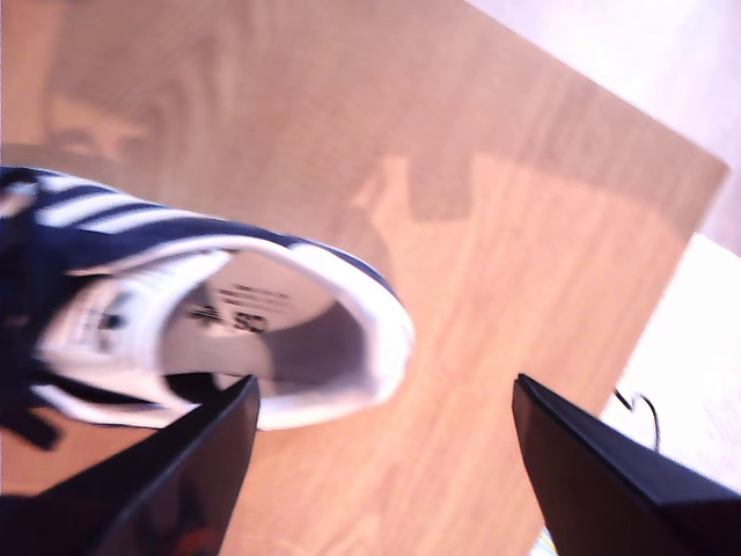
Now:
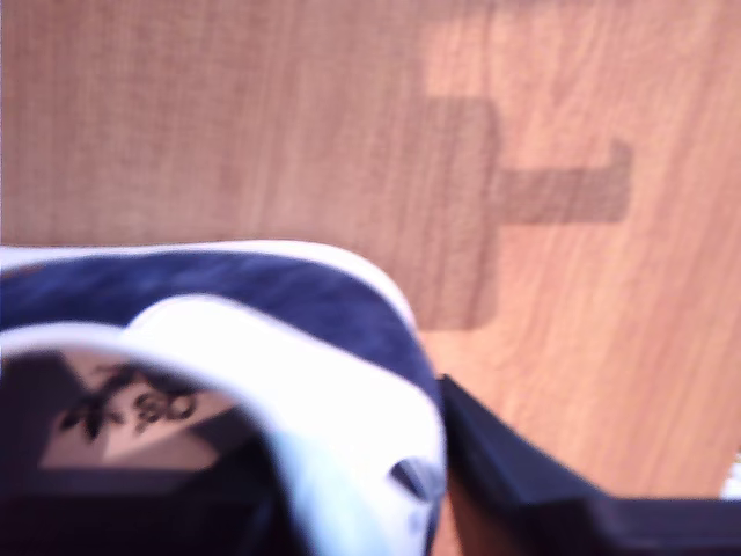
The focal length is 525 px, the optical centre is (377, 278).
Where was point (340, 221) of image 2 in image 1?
[395, 263]
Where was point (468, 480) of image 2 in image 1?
on the gripper
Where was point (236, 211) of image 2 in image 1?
[340, 240]
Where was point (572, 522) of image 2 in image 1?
on the gripper
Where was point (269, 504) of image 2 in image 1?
on the gripper
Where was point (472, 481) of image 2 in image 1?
on the gripper
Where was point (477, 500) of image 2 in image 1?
on the gripper
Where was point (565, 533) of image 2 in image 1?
on the gripper
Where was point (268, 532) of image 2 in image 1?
on the gripper
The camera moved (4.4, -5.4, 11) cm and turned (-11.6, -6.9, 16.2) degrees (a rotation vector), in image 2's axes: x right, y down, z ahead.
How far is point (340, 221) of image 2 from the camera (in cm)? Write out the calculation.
In image 1: (395, 263)
Lens distortion: small
With the camera's turn undone = (395, 263) rotated by (11.6, 6.9, -16.2) degrees = (439, 141)
Parallax in x = 439 - 340 = 99 px
Pixels from centre = 439 - 377 = 62 px
Depth = (focal length * move right - pixels from centre * move ahead) / parallax = (525 * 4.4 - 62 * 11) / 99 = (2310 - 682) / 99 = 1628 / 99 = 16.4 cm
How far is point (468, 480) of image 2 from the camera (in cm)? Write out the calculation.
In image 1: it moves with the camera, so can't triangulate
Depth ~ 10.1 cm
